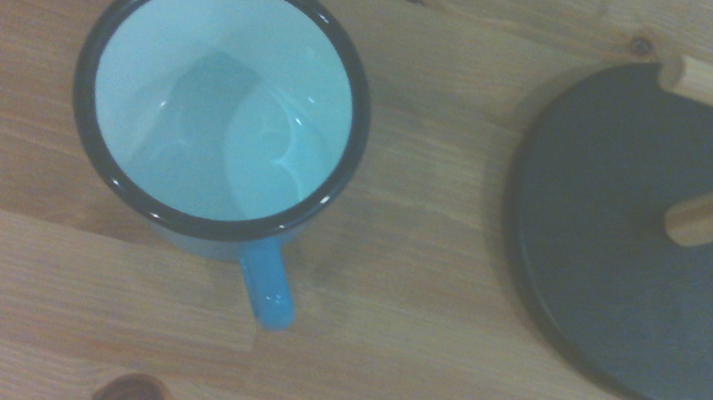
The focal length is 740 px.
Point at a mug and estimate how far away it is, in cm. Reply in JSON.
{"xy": [223, 92], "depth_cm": 30.1}
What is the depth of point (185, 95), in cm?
29.7
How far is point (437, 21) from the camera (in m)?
0.346
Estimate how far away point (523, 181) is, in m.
0.318
